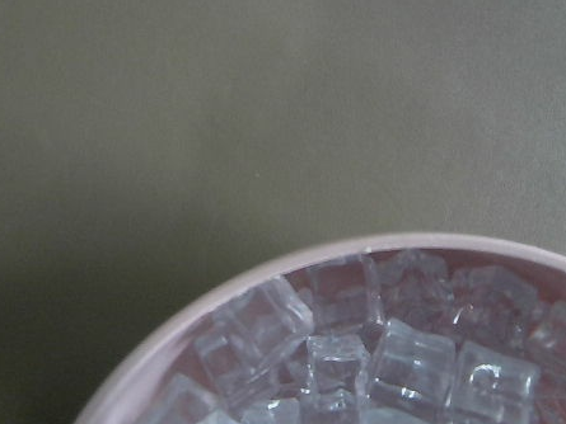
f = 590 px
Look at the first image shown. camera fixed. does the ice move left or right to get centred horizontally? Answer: left
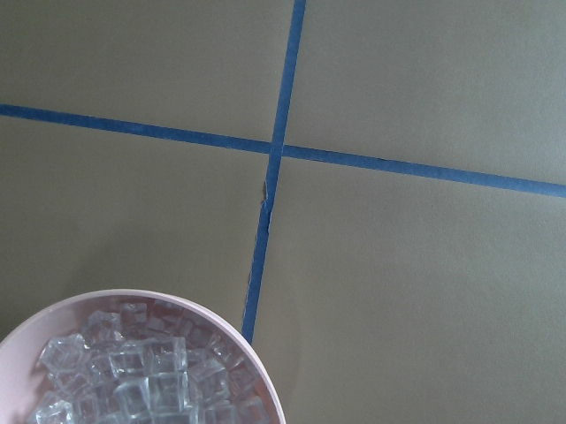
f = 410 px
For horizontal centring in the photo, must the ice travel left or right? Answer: right
